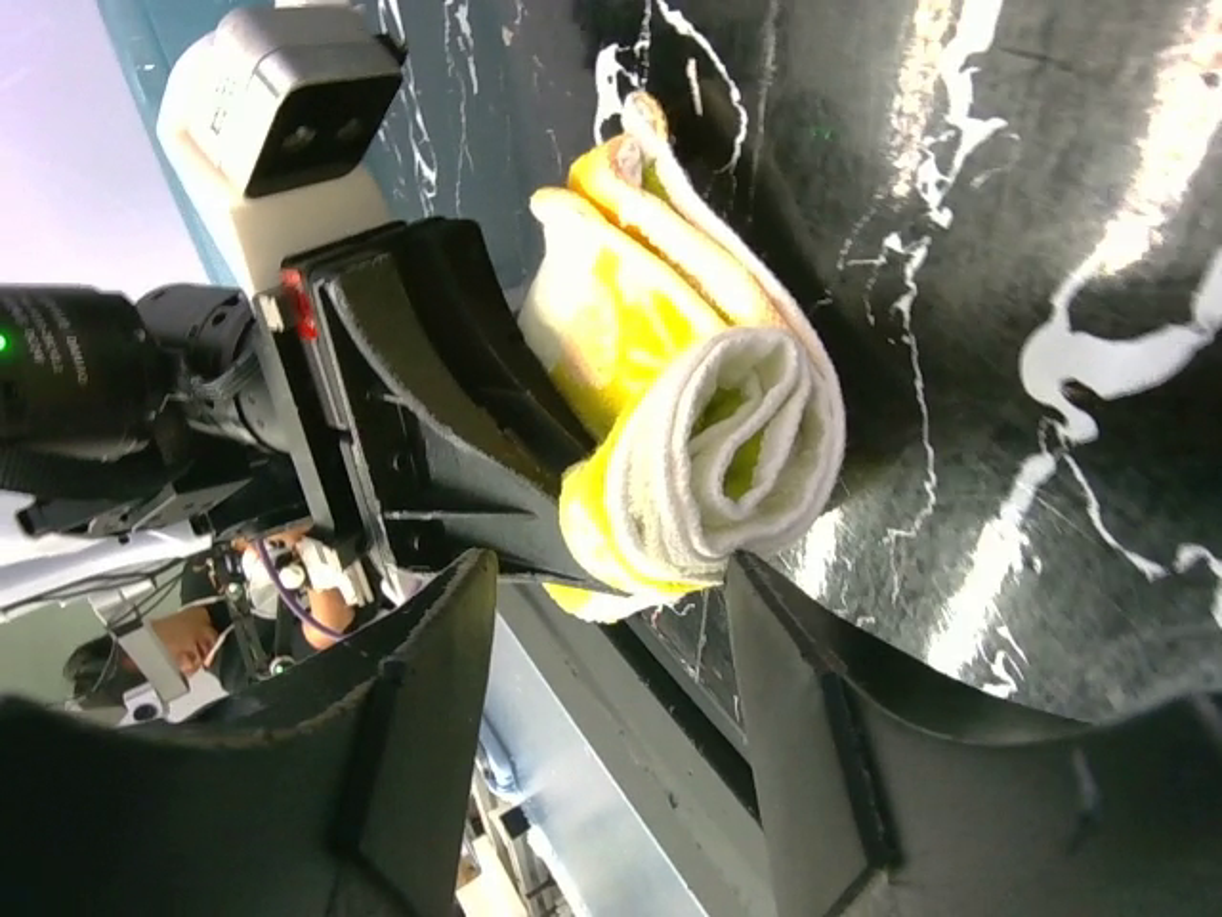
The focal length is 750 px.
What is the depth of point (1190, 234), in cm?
9.5
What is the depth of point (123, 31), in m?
0.561
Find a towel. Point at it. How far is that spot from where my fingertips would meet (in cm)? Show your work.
Where the fingertips would meet: at (609, 564), depth ≈ 14.9 cm
Towel: at (715, 386), depth ≈ 14.4 cm
Forward = object depth − fingertip depth = 14.4 − 14.9 = -0.5 cm
Right of the fingertips ≈ 2.0 cm
Down from the fingertips ≈ -3.5 cm
Total distance = √(forward² + right² + down²) = √((-0.5)² + 2.0² + (-3.5)²) = 4.1 cm
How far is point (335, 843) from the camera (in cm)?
6.6
